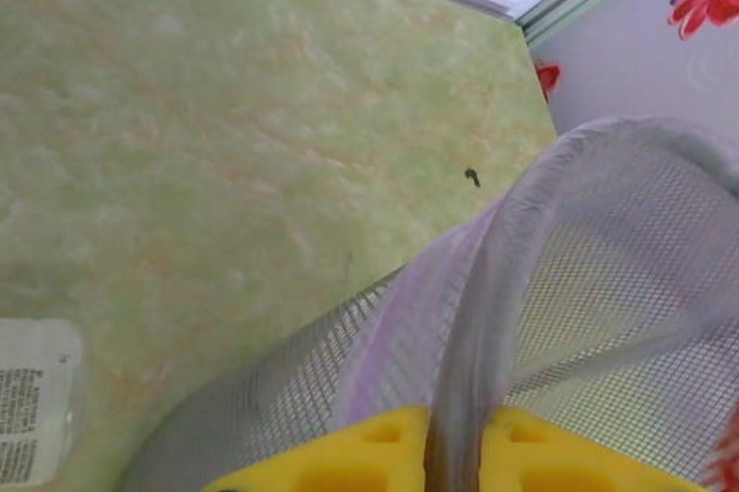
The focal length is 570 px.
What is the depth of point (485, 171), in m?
0.59
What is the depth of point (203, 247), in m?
0.36
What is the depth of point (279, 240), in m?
0.40
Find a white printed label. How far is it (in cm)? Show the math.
Location: (31, 359)
Opposite edges: (31, 320), (31, 484)
Size in pixels = 484 - 320 = 164 px
Physical size ≈ 6.6 cm
Distance = focal length × physical size / size in pixels = 570 × 6.6 / 164 = 22.9 cm
